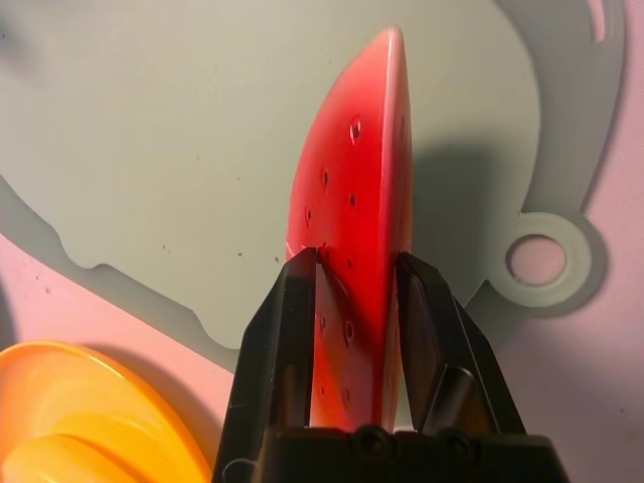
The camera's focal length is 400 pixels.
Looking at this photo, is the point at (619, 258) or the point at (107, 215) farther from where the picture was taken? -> the point at (107, 215)
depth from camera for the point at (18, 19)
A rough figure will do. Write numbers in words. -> twenty-three centimetres
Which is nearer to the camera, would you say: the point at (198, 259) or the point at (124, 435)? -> the point at (198, 259)
